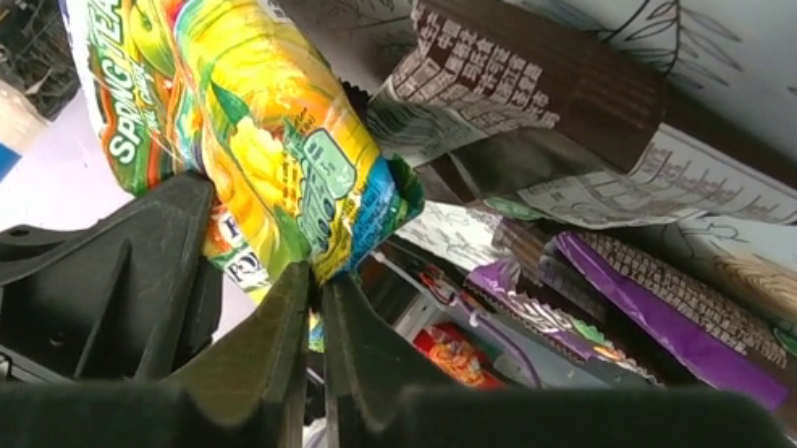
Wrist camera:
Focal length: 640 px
Input: On which side of the small purple packet located at (729, 346), right or left as the camera sees it, should a brace go so it doesn't tip when the gripper pushes it sideways?
Output: Right
Input: Turned a quarter turn clockwise, would the brown packet located at (518, 115) sit above the small purple packet located at (729, 346) in the picture?
Output: Yes
Input: Sweeping your gaze down the frame from its upper edge, which would you notice first, the small purple packet located at (729, 346) or the brown packet located at (518, 115)?
Output: The brown packet
